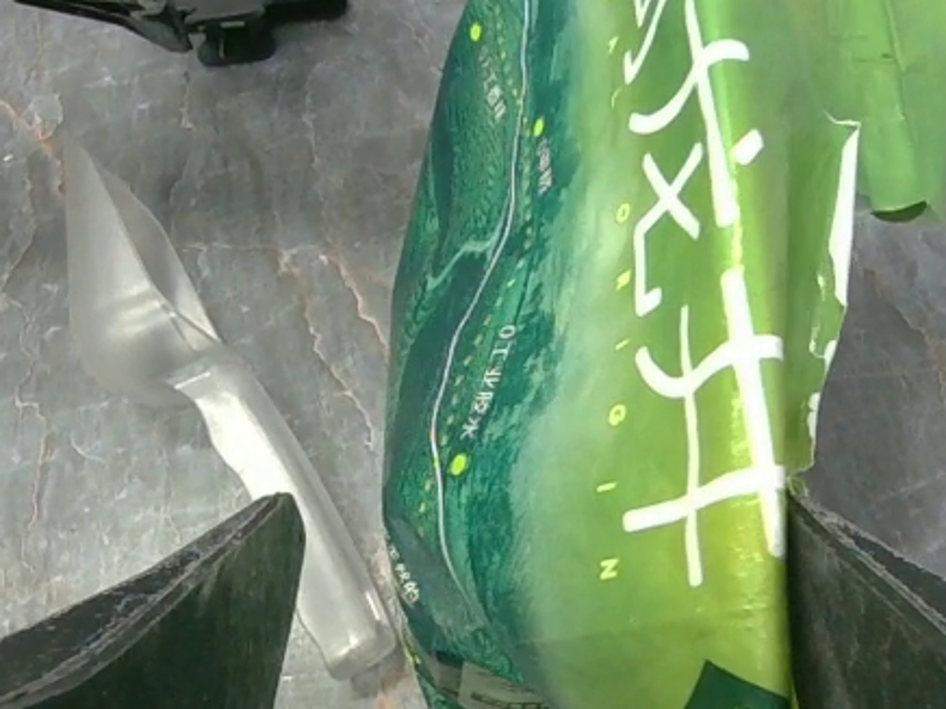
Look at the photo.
gripper right or left of the green printed pouch at pixel x=693, y=102?
Left

If someone slid the green printed pouch at pixel x=693, y=102 over to the scoop at pixel x=155, y=352, would it travel up or down in the frame?
Down

Is the robot hand farther left than the scoop at pixel x=155, y=352?
Nope

What is the depth of the scoop at pixel x=155, y=352 relative to the green printed pouch at pixel x=693, y=102, as seen from the camera: closer or farther?
Farther

